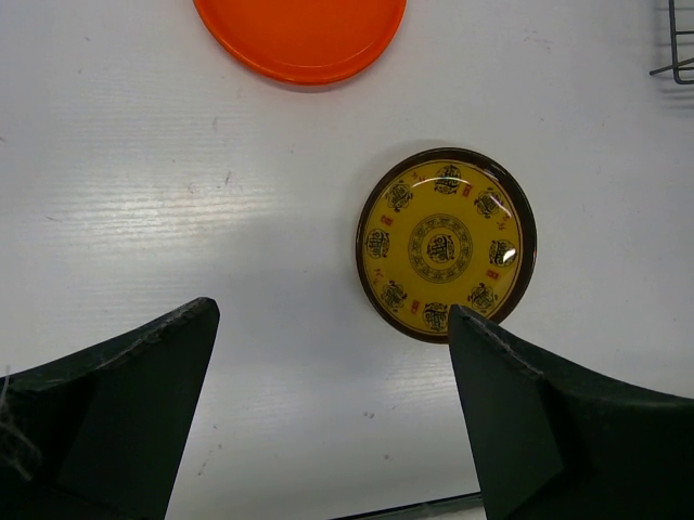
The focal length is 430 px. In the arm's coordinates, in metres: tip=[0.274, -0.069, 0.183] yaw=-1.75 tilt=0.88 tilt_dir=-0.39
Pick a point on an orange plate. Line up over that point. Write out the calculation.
Orange plate: pixel (305, 42)
Spot straight below the gripper: (284, 278)
Offset right in the image ≈ 0.013 m
Offset up in the image ≈ 0.168 m
Image right, in the arm's axes = (cos(yaw), sin(yaw)) = (cos(-1.75), sin(-1.75)) = (-0.178, -0.984)
Image up, in the arm's axes = (-sin(yaw), cos(yaw)) = (0.984, -0.178)
Move = offset right × image right + offset up × image up = 0.013 × (-0.178, -0.984) + 0.168 × (0.984, -0.178) = (0.163, -0.043) m
New position = tip + move = (0.274, -0.069) + (0.163, -0.043) = (0.437, -0.112) m
Length of the move = √(0.163² + (-0.043)²) = 0.169 m
Lined up before moving (within 0.02 m)? 0.169 ≥ 0.02, so no
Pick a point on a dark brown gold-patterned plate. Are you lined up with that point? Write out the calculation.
Dark brown gold-patterned plate: pixel (447, 235)
Spot straight below the gripper: (284, 278)
Offset right in the image ≈ 0.129 m
Offset up in the image ≈ 0.034 m
Image right, in the arm's axes = (cos(yaw), sin(yaw)) = (cos(-1.75), sin(-1.75)) = (-0.178, -0.984)
Image up, in the arm's axes = (-sin(yaw), cos(yaw)) = (0.984, -0.178)
Move = offset right × image right + offset up × image up = 0.129 × (-0.178, -0.984) + 0.034 × (0.984, -0.178) = (0.010, -0.133) m
New position = tip + move = (0.274, -0.069) + (0.010, -0.133) = (0.284, -0.202) m
Length of the move = √(0.010² + (-0.133)²) = 0.133 m
Lined up (within 0.02 m)? 0.133 ≥ 0.02, so no
